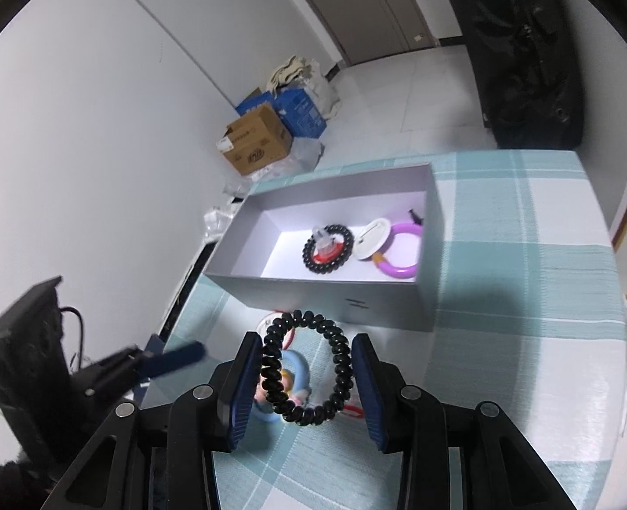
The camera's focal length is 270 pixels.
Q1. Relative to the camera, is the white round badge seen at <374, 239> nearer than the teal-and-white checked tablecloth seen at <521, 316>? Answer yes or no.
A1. No.

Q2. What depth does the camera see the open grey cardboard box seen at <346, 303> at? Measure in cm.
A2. About 16.6 cm.

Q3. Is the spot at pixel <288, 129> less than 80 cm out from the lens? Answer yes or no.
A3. No.

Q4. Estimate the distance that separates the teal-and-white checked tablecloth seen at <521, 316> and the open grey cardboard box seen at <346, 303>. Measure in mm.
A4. Approximately 119 mm.

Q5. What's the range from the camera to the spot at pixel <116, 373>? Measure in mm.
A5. I'd estimate 149 mm.

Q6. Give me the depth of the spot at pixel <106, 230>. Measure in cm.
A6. Maybe 79.4 cm.

